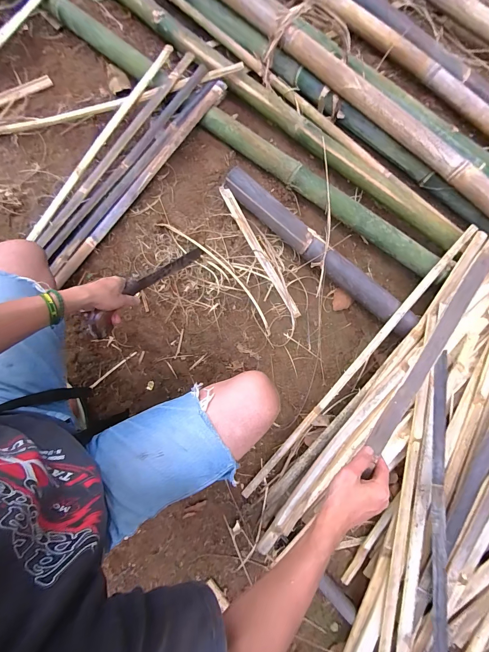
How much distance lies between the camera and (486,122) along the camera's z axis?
0.915 meters

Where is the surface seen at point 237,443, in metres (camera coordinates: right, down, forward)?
(-0.011, 0.198, 0.514)

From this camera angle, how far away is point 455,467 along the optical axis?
2.333 ft

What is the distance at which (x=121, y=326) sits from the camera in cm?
84.4

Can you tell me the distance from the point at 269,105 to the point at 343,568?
49.12 inches

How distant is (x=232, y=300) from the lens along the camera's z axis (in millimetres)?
847

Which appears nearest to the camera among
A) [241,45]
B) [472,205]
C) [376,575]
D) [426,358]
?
[426,358]

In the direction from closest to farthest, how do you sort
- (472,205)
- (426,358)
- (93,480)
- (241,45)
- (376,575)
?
1. (93,480)
2. (426,358)
3. (376,575)
4. (472,205)
5. (241,45)

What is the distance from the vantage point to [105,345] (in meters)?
0.838

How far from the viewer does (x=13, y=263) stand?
0.616 meters

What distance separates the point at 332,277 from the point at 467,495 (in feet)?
1.968

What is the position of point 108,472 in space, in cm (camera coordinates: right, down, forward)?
(-22.1, 23.8, 49.8)

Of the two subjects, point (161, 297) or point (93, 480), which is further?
point (161, 297)

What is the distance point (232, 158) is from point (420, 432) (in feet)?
2.936

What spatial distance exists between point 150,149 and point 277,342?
651 mm

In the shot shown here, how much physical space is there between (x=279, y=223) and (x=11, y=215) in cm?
75.6

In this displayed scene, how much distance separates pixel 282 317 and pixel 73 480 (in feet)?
1.987

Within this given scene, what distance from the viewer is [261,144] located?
856mm

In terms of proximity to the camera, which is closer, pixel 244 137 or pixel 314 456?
pixel 314 456

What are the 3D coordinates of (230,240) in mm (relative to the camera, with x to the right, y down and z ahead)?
(-40, -242, 864)

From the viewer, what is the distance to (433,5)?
1.017 meters

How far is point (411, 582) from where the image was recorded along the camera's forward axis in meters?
0.683

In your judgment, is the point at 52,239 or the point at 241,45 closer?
the point at 52,239
